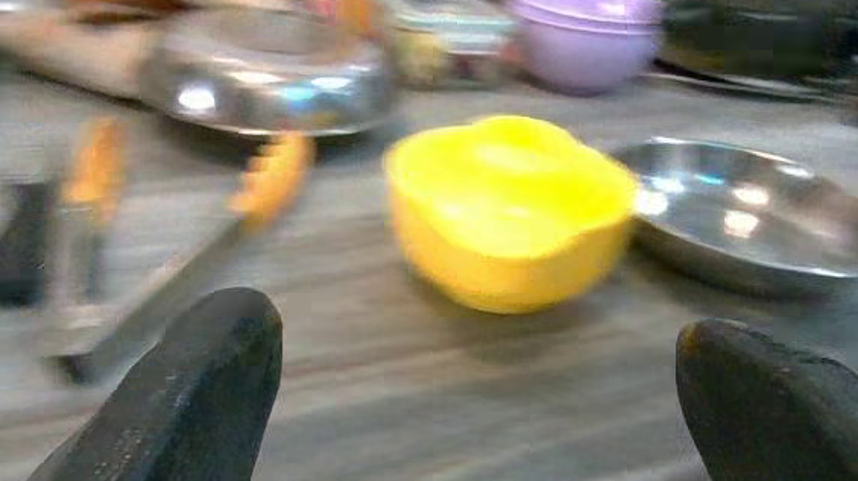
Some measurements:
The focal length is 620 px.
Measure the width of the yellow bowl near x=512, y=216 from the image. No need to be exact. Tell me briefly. Something like 10 centimetres.
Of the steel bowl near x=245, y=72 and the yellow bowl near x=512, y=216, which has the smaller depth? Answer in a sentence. The yellow bowl is closest.
